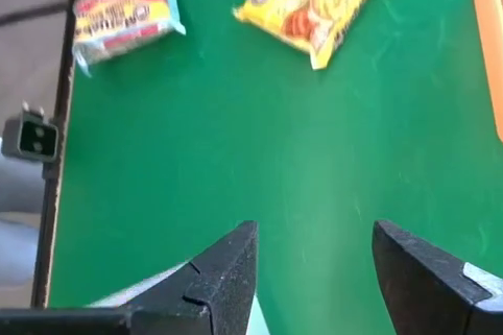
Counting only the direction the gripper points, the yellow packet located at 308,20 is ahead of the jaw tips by 28.2 centimetres.
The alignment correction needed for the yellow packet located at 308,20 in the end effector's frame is 0.5 centimetres to the right and 8.9 centimetres up.
